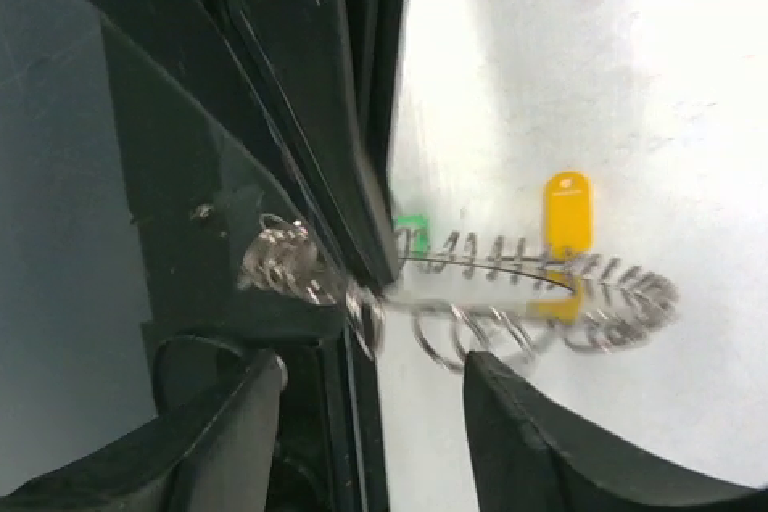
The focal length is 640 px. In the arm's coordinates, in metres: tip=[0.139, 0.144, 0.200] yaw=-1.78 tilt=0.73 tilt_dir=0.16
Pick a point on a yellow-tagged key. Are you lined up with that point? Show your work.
Yellow-tagged key: at (569, 194)
Where the gripper would land, going straight down: (489, 250)
Offset right in the image: about 0.039 m
Offset up in the image: about 0.031 m
Image right, in the arm's axes = (cos(yaw), sin(yaw)) = (cos(-1.78), sin(-1.78)) = (-0.208, -0.978)
Image up, in the arm's axes = (-sin(yaw), cos(yaw)) = (0.978, -0.208)
Move = offset right * image right + offset up * image up = 0.039 * (-0.208, -0.978) + 0.031 * (0.978, -0.208) = (0.022, -0.045) m
Target = tip + move = (0.139, 0.144) + (0.022, -0.045) = (0.161, 0.099) m
Length of the move = sqrt(0.022^2 + (-0.045)^2) = 0.050 m
Lined up (within 0.02 m)? 0.050 >= 0.02, so no
